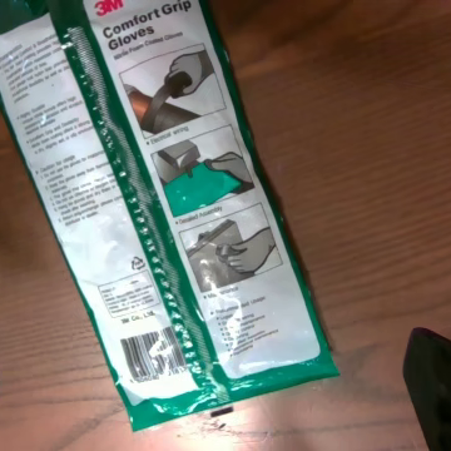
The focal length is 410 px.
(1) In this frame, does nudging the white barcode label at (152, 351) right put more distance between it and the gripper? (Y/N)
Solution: N
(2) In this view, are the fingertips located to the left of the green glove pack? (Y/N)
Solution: N
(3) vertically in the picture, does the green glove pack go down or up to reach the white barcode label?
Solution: Down
